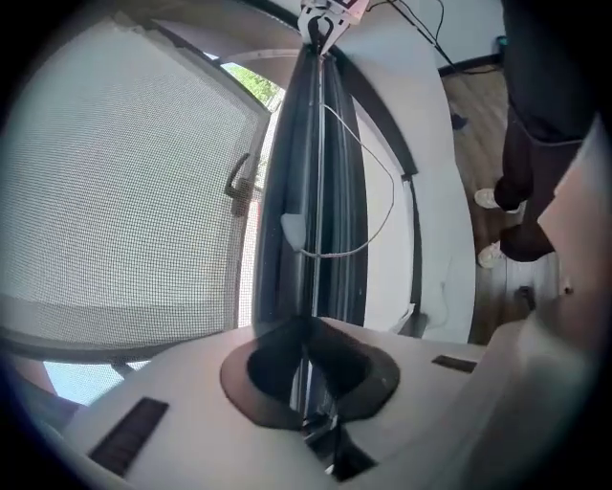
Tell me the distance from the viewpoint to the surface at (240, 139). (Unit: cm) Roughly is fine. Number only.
39
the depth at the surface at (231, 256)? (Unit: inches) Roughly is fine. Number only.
14
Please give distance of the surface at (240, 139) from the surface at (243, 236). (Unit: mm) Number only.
330
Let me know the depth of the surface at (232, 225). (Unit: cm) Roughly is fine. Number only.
37
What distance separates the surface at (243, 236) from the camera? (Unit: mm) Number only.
367
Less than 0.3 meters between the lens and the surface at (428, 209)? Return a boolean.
false
